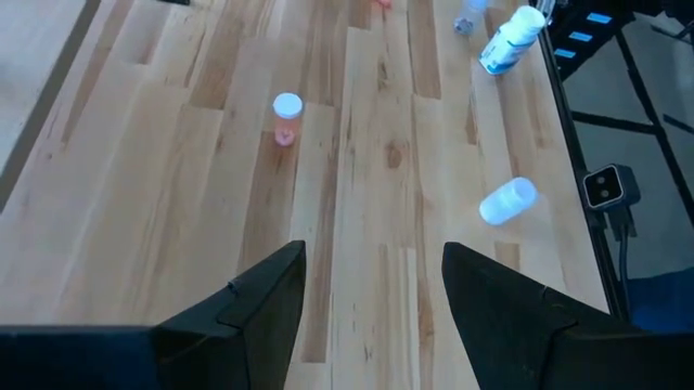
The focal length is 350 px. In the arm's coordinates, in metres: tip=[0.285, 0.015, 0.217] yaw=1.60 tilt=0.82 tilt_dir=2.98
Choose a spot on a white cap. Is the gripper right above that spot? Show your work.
White cap: at (287, 106)
Where the gripper would land: (309, 331)
Gap right in the picture ≈ -0.038 m
Gap up in the picture ≈ 0.195 m
Picture right, in the arm's axes = (cos(yaw), sin(yaw)) = (cos(1.60), sin(1.60)) = (-0.029, 1.000)
Picture up, in the arm's axes = (-sin(yaw), cos(yaw)) = (-1.000, -0.029)
Move = gap right × picture right + gap up × picture up = -0.038 × (-0.029, 1.000) + 0.195 × (-1.000, -0.029) = (-0.194, -0.044) m
Goal = tip + move = (0.285, 0.015) + (-0.194, -0.044) = (0.091, -0.029) m
Length of the move = √((-0.194)² + (-0.044)²) = 0.199 m
Lined up (within 0.02 m)? 0.199 ≥ 0.02, so no
